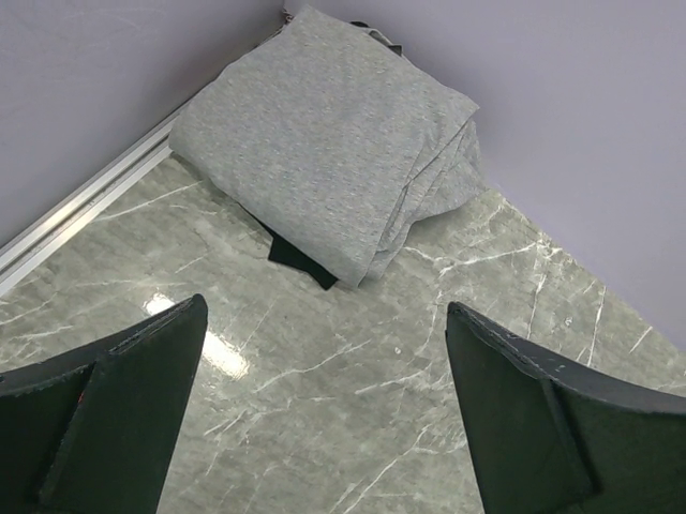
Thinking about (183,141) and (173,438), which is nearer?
(173,438)

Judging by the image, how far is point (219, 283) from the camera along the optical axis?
0.42 meters

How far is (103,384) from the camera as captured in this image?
0.282 feet

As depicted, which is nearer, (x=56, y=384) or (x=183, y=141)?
(x=56, y=384)

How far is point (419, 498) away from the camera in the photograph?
1.376 ft

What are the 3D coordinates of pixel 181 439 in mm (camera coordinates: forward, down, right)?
(369, 159, -142)

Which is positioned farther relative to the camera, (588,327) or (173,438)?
(588,327)

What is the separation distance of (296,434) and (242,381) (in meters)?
0.07

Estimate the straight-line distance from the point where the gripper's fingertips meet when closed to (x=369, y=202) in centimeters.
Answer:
28.0

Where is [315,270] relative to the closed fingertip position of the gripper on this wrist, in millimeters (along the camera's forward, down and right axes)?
(303, -6, -22)

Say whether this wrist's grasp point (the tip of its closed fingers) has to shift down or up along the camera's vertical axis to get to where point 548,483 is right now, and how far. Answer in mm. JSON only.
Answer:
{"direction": "down", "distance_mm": 23}

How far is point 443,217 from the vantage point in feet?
1.75

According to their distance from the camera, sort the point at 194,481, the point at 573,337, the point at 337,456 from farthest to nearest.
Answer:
1. the point at 573,337
2. the point at 337,456
3. the point at 194,481

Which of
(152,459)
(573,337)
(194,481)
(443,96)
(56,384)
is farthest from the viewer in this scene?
(573,337)

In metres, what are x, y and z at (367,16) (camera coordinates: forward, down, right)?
(0.504, -0.295, 0.031)

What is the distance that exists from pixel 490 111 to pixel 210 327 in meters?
0.40

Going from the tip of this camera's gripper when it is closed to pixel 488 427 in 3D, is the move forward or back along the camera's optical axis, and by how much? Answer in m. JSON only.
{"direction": "back", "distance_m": 0.043}

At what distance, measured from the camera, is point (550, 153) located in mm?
498

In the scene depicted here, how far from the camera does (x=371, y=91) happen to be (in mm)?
446

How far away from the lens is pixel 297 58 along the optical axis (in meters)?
0.45

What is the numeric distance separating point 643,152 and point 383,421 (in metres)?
0.39

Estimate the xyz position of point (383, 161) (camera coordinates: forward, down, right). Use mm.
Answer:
(425, -100, 42)

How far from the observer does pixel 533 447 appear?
0.08m

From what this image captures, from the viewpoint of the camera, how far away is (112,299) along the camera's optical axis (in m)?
0.38

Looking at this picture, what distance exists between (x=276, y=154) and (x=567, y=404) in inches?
15.03

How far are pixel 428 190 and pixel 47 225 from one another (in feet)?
1.22

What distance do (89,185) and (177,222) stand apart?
0.09 meters
